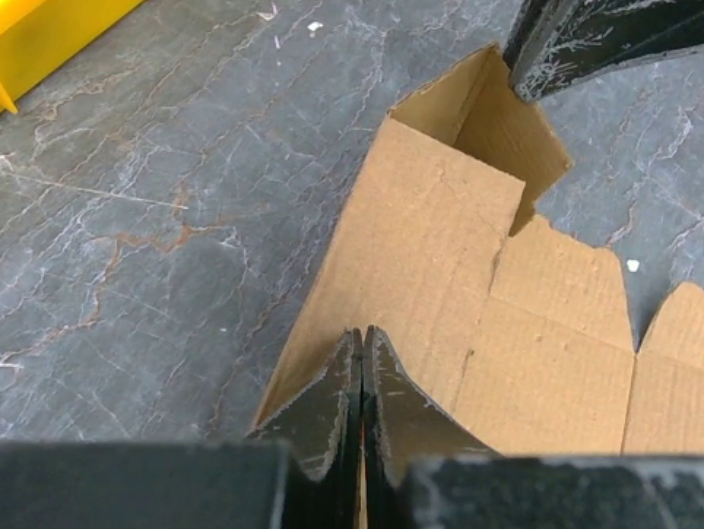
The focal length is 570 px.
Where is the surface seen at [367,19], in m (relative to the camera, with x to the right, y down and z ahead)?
(0.008, -0.131, 0.308)

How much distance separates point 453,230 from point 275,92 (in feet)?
0.488

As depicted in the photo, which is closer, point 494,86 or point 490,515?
point 490,515

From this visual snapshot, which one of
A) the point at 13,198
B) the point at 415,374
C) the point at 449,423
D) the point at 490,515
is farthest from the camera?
the point at 13,198

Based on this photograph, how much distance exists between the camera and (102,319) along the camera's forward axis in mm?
230

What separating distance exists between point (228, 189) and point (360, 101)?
82 millimetres

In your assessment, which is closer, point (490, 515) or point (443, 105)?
point (490, 515)

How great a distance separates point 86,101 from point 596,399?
0.869ft

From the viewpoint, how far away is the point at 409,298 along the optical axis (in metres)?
0.161

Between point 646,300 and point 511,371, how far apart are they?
8.5 cm

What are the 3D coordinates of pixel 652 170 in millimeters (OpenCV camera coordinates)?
(163, -51, 304)

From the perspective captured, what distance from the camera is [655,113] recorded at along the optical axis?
31.9 centimetres

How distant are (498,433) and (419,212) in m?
0.114

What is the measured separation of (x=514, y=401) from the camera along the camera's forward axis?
9.47 inches

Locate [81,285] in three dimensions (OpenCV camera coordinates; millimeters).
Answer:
(-109, 9, 233)

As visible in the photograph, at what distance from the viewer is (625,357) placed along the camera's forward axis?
258 mm

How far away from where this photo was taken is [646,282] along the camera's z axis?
0.909 ft

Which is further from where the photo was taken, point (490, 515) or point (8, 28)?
point (8, 28)

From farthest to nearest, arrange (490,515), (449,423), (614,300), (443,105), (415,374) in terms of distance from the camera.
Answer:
(614,300)
(443,105)
(415,374)
(449,423)
(490,515)

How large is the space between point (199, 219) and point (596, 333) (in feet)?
0.613

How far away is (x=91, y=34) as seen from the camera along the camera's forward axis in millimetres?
267

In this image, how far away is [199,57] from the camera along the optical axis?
0.282 m

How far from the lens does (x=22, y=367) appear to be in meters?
0.218
